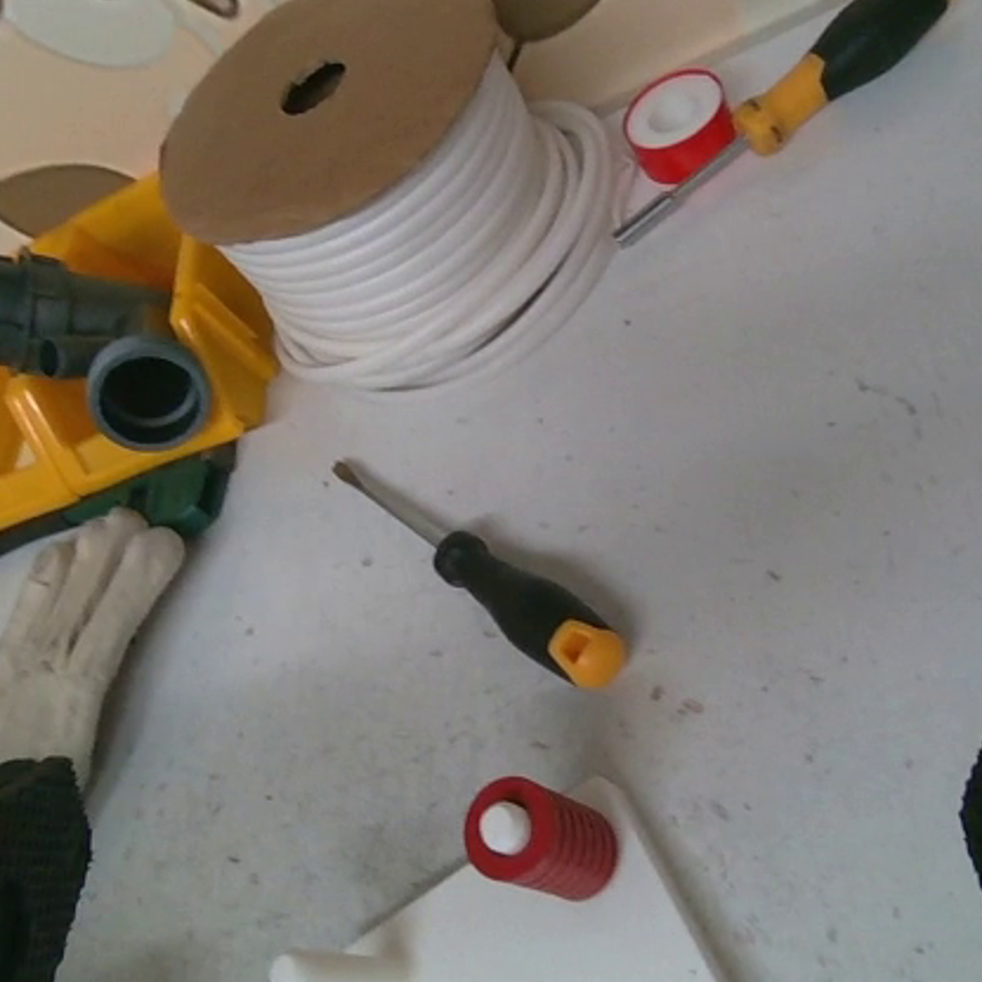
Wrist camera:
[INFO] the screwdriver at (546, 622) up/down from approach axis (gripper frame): 5 inches down
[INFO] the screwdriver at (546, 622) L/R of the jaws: right
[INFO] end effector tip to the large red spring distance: 7 inches
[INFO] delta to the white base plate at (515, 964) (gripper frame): 0 inches right / 8 inches down / 5 inches forward
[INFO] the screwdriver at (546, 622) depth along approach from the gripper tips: 8 inches
